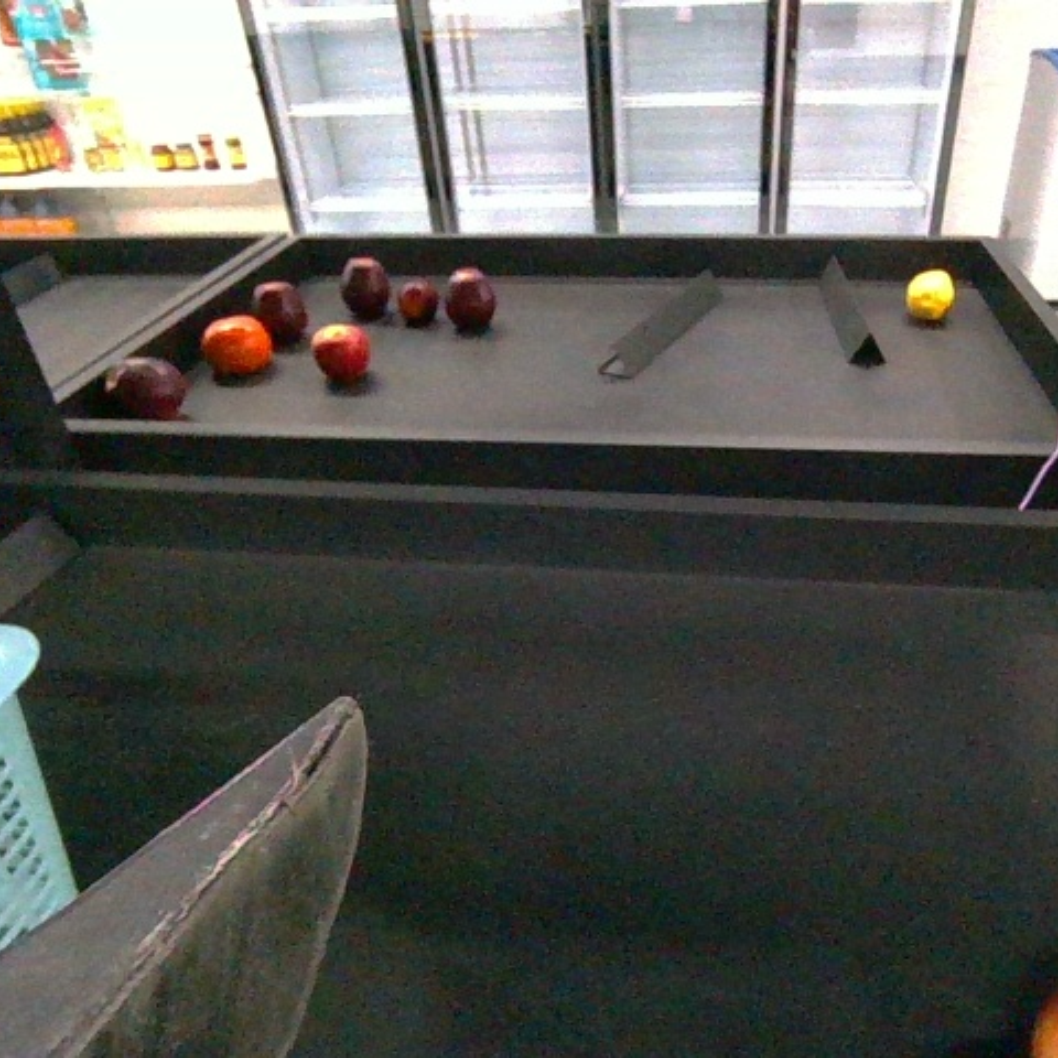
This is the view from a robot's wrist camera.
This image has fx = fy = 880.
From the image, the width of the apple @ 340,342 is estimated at 65 mm.
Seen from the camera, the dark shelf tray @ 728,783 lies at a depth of 591 mm.
